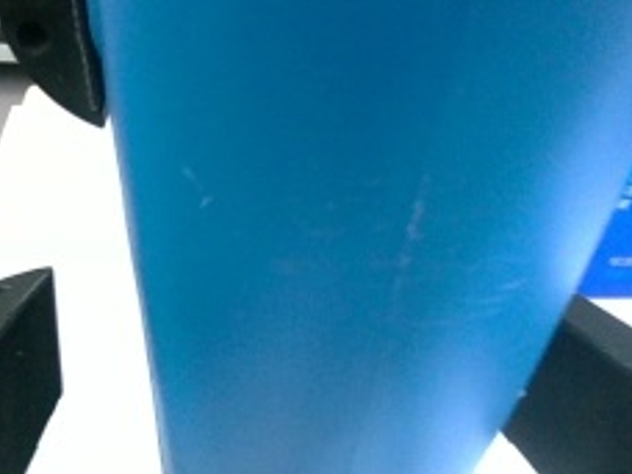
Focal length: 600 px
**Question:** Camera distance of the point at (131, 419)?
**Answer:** about 23.3 centimeters

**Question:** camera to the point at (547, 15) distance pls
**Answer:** about 5.4 centimeters

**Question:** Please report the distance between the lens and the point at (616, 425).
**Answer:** about 8.5 centimeters

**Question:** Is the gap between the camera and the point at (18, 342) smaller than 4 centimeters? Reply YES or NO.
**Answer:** NO

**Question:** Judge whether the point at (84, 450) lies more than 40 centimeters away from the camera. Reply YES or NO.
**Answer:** NO

